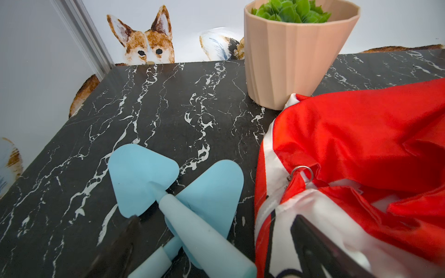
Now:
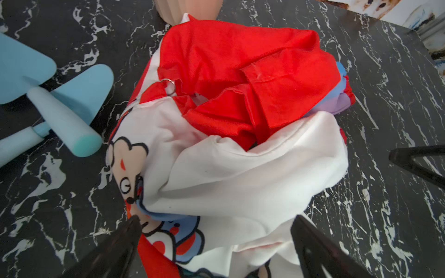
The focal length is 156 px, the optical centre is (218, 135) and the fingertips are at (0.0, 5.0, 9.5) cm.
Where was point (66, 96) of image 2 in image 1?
[190, 200]
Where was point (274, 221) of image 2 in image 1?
out of view
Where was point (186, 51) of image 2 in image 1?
[308, 130]
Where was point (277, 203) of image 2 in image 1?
out of view
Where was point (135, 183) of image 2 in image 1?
out of view
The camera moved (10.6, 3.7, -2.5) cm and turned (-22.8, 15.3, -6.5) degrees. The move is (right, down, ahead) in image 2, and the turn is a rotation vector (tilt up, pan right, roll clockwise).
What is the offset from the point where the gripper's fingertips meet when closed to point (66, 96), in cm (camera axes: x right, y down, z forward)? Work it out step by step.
In image 1: (190, 200)
Lens distortion: small
Corrected for the turn = (190, 200) rotated by (22.8, -15.3, 6.5) degrees = (143, 131)
Shift in x = 143 - 66 = 77 px
Pixels from centre = 143 - 218 = -75 px
Depth = (focal length × move right - pixels from centre × move ahead) / shift = (156 × 10.6 - (-75) × (-2.5)) / 77 = (1653.6 - 187.5) / 77 = 1466.1 / 77 = 19.0 cm
Right of the camera ≈ -18.6 cm
Down from the camera ≈ -4.5 cm
From the fingertips = (right, down, depth) - fingertips = (-18.6, -4.5, 19.0) - (0.0, 5.0, 9.5) = (-18.6, -9.5, 9.5) cm
Is that point where the fingertips would close? no
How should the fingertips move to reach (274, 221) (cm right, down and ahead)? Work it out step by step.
In image 1: out of view, so can't triangulate
Depth by eye ≈ 14.4 cm
Right of the camera ≈ 5.2 cm
Down from the camera ≈ 7.4 cm
From the fingertips = (right, down, depth) - fingertips = (5.2, 7.4, 14.4) - (0.0, 5.0, 9.5) = (5.2, 2.4, 4.9) cm
Is that point where the fingertips would close? no
